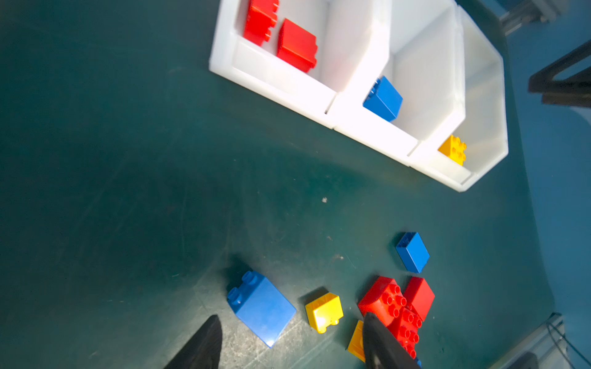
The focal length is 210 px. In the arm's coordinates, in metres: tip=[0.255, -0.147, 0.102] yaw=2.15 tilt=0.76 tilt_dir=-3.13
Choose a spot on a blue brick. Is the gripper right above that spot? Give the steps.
Blue brick: at (262, 306)
Spot straight below the gripper: (250, 276)
Offset right in the picture ≈ 0.007 m
Offset up in the picture ≈ -0.019 m
Picture right, in the arm's axes = (cos(yaw), sin(yaw)) = (cos(2.15), sin(2.15)) = (-0.547, 0.837)
Picture up, in the arm's axes = (-sin(yaw), cos(yaw)) = (-0.837, -0.547)
Move = offset right * picture right + offset up * picture up = 0.007 * (-0.547, 0.837) + (-0.019) * (-0.837, -0.547) = (0.012, 0.016) m
Goal = tip + move = (0.255, -0.147) + (0.012, 0.016) = (0.267, -0.131) m
Length of the move = sqrt(0.012^2 + 0.016^2) = 0.02000 m
Lined up (within 0.02 m)? 0.02000 >= 0.02, so no
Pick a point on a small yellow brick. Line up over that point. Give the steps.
Small yellow brick: at (323, 312)
Spot straight below the gripper: (250, 276)
Offset right in the picture ≈ 0.072 m
Offset up in the picture ≈ -0.039 m
Picture right, in the arm's axes = (cos(yaw), sin(yaw)) = (cos(2.15), sin(2.15)) = (-0.547, 0.837)
Picture up, in the arm's axes = (-sin(yaw), cos(yaw)) = (-0.837, -0.547)
Move = offset right * picture right + offset up * picture up = 0.072 * (-0.547, 0.837) + (-0.039) * (-0.837, -0.547) = (-0.007, 0.082) m
Goal = tip + move = (0.255, -0.147) + (-0.007, 0.082) = (0.248, -0.065) m
Length of the move = sqrt((-0.007)^2 + 0.082^2) = 0.082 m
Already lined up (within 0.02 m)? 0.082 >= 0.02, so no
